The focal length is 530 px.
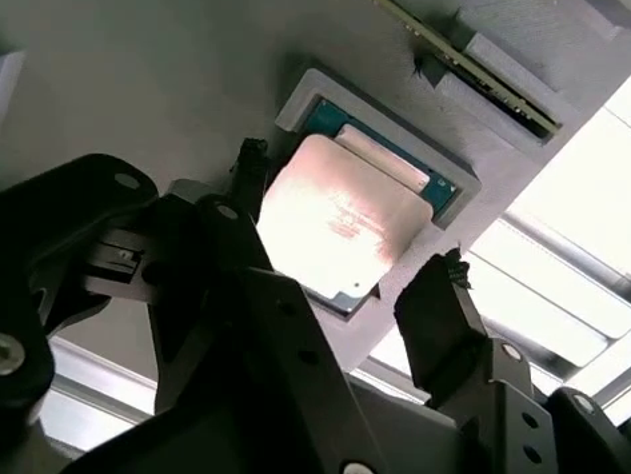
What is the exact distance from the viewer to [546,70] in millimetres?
145

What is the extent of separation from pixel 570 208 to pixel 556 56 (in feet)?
0.169

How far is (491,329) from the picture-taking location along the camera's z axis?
19.7 cm

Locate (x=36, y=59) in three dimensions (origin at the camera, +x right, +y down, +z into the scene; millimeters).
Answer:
(-77, -49, 146)

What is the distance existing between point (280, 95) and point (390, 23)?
3.4cm

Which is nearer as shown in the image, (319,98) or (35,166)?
(319,98)

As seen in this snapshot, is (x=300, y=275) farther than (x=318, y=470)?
Yes

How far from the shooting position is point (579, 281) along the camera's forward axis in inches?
7.29

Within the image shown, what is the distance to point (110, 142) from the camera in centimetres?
15.6

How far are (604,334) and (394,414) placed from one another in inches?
5.80

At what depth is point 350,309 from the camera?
6.71 inches

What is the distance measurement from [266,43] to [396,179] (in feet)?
0.166

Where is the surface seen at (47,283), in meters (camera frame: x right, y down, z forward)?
(-0.045, 0.008, 0.088)

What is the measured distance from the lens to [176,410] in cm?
7.1

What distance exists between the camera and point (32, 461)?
6.0 cm

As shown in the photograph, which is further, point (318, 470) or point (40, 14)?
point (40, 14)

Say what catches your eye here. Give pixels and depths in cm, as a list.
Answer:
- cpu [340,219]: 15.2 cm

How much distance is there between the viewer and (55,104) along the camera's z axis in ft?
0.497
